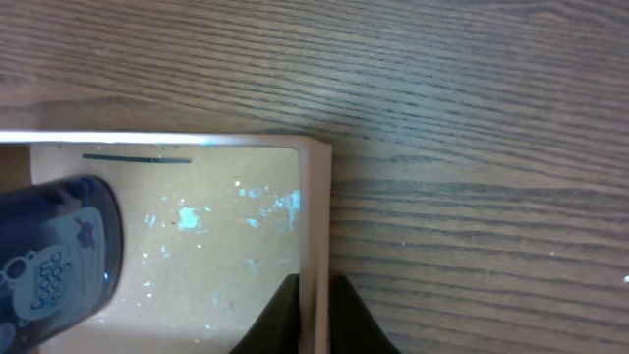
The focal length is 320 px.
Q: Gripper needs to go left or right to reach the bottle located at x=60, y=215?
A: Left, that's it.
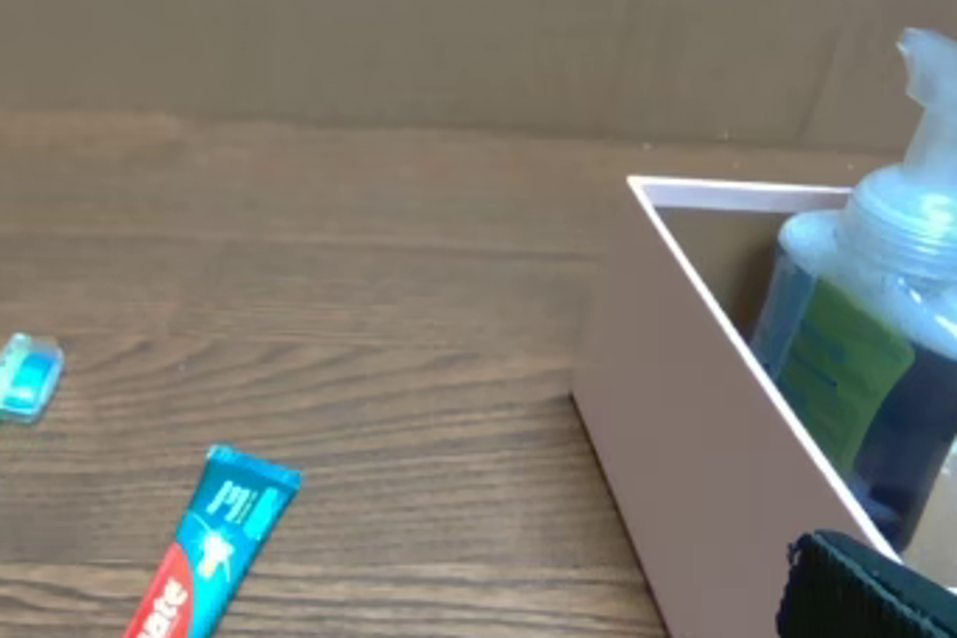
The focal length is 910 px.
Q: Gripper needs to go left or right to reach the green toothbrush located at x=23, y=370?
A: Left, that's it.
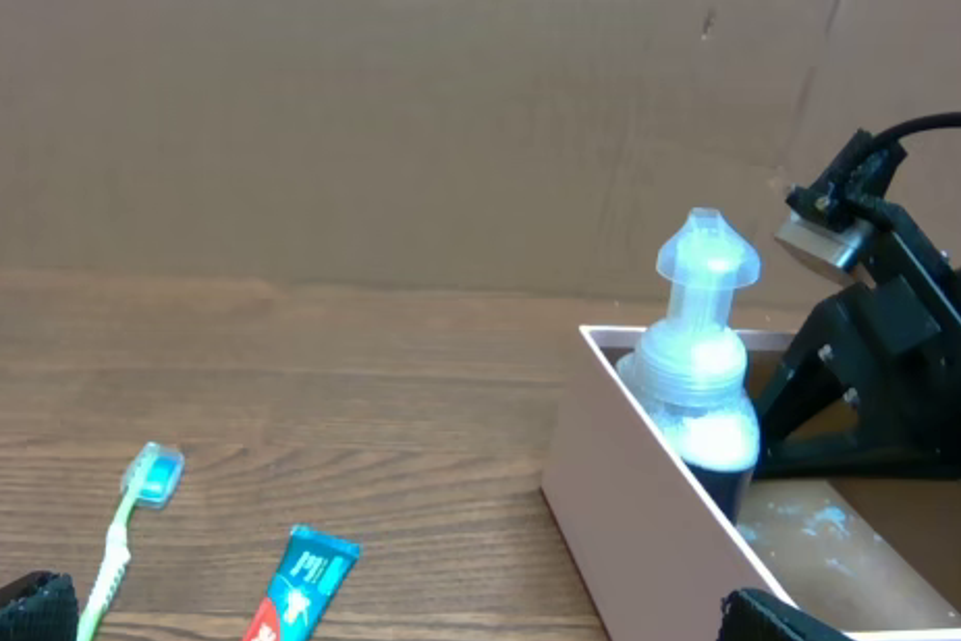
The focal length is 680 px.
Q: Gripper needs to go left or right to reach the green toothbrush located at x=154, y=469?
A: Left, that's it.
